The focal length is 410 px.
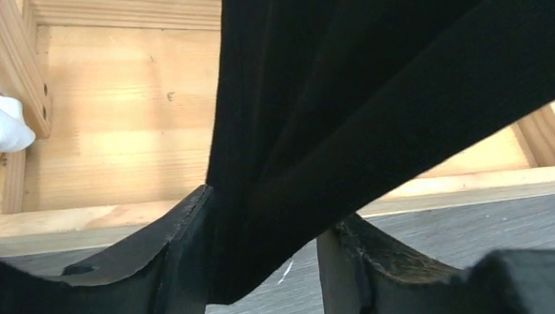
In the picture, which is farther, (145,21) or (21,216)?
(145,21)

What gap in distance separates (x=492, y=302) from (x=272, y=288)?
1.052ft

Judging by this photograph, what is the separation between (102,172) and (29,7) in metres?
0.17

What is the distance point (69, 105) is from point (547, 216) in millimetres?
511

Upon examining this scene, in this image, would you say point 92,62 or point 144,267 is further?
point 92,62

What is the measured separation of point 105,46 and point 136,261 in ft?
1.22

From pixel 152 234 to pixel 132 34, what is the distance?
366 millimetres

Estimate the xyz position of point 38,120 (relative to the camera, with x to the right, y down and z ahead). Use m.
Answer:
(-0.188, -0.029, 0.312)

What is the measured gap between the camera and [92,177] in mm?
333

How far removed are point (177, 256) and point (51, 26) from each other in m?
0.39

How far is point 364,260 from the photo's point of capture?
7.7 centimetres

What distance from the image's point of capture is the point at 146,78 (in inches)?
15.33

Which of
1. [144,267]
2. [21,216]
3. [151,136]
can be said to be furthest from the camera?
[151,136]

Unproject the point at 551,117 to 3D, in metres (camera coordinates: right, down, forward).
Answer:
(0.313, -0.045, 0.464)

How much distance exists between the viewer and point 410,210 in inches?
16.05

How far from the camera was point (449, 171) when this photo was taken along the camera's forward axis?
1.454ft

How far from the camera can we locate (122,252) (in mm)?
81

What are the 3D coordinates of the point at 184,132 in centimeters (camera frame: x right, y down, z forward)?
(-8.6, -2.3, 37.5)

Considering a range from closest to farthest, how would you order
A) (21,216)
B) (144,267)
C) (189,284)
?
(144,267) < (189,284) < (21,216)

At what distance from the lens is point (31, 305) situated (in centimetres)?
3.8

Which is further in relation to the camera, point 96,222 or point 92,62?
point 92,62

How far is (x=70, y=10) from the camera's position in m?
0.38

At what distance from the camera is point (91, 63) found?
1.246 ft
